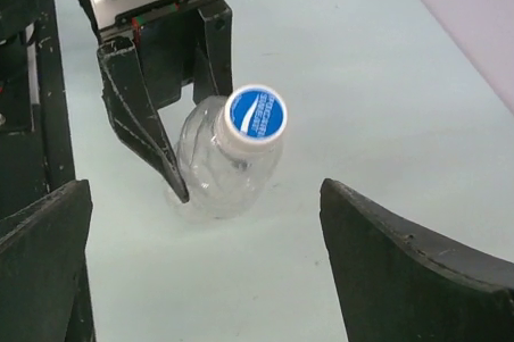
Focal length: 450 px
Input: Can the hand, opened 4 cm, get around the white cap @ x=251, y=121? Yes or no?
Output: Yes
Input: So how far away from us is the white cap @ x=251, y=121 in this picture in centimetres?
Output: 19.2
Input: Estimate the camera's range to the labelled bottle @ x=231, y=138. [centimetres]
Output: 19.6
